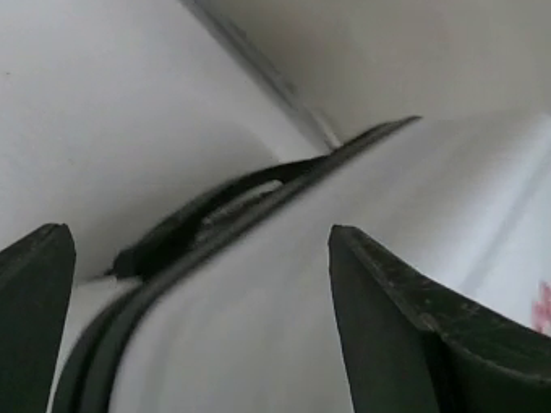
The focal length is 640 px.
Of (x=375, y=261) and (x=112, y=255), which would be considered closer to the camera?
(x=375, y=261)

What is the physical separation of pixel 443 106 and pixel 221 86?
0.217 metres

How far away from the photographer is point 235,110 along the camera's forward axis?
51.8 cm

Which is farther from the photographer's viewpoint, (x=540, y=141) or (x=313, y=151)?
(x=313, y=151)

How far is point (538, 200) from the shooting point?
35.4 centimetres

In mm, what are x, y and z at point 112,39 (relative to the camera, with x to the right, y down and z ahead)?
(-112, -115, 422)

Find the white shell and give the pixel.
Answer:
(318, 337)

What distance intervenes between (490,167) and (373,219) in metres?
0.095

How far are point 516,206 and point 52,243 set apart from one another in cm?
25.8

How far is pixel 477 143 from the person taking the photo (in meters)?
0.367

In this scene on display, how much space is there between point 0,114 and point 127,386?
7.88 inches

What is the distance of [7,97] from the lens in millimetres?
351

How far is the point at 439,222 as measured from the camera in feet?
0.911

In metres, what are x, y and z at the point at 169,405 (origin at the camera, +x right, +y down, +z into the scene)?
(-0.035, 0.065, 0.209)

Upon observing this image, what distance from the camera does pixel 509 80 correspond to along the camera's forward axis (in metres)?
0.550

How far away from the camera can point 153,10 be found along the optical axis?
458mm

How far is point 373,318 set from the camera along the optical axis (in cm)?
11.1

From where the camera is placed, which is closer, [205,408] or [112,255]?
[205,408]
